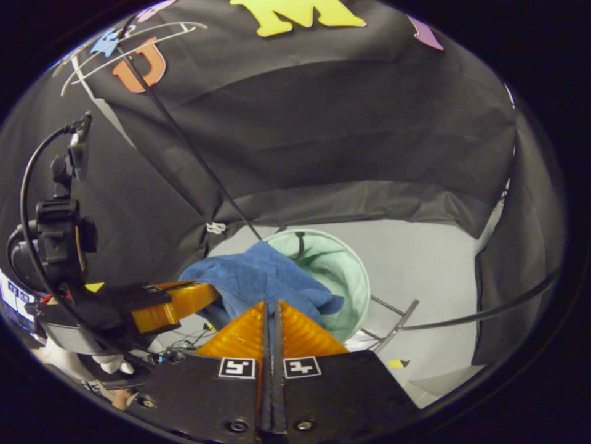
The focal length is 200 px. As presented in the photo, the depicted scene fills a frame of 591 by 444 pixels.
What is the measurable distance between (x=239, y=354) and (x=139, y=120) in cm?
94.0

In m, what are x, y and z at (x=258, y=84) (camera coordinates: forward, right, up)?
(0.471, -0.096, 0.494)

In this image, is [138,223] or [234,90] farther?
[138,223]

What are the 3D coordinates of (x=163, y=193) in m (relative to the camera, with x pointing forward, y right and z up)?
(0.800, -0.641, 0.167)

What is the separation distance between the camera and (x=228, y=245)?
1004 millimetres

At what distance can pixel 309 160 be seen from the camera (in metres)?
0.76

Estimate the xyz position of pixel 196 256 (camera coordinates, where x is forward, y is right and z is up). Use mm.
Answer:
(1037, -577, -229)

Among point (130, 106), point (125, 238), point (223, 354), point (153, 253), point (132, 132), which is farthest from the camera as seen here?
point (153, 253)

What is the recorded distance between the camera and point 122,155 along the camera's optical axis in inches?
22.85

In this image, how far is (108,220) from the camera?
662 millimetres

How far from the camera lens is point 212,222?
3.239 feet

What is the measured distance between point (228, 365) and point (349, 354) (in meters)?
0.05

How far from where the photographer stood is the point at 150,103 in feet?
1.55

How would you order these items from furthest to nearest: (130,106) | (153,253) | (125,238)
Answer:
1. (153,253)
2. (125,238)
3. (130,106)

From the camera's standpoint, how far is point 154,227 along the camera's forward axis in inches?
34.07

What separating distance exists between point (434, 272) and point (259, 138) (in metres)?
0.99

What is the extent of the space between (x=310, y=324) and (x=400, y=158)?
2.699ft

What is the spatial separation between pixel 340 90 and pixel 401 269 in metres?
0.83

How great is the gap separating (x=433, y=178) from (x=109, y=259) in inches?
70.72

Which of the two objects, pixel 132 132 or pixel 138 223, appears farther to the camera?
pixel 138 223

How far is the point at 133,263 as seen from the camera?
2.835 ft

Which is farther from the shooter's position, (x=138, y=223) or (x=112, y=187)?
(x=138, y=223)

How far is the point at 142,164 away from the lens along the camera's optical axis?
685 mm
